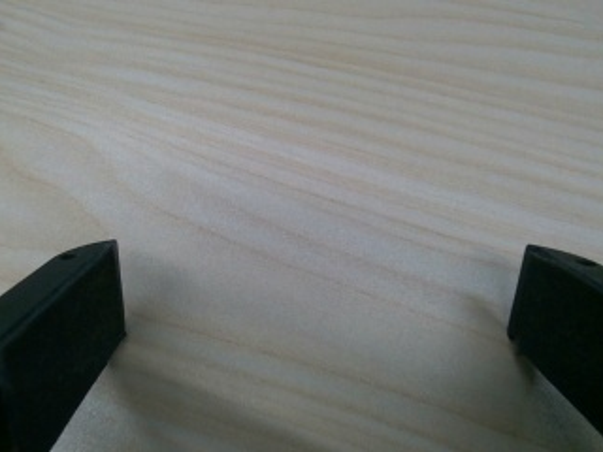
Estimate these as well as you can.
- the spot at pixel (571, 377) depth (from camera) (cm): 7
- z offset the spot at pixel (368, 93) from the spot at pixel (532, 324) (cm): 5
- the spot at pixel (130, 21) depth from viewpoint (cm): 14
